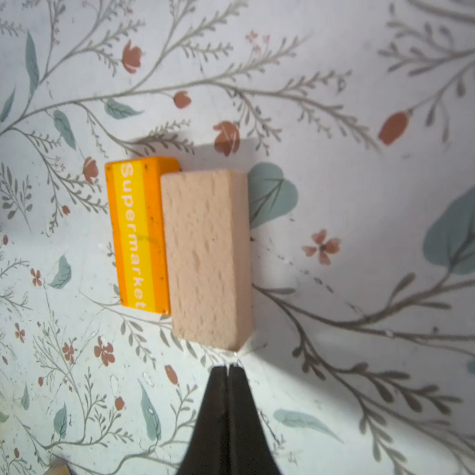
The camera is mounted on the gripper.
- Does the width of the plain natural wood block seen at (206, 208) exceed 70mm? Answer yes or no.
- No
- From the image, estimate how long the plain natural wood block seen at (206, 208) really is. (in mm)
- 58mm
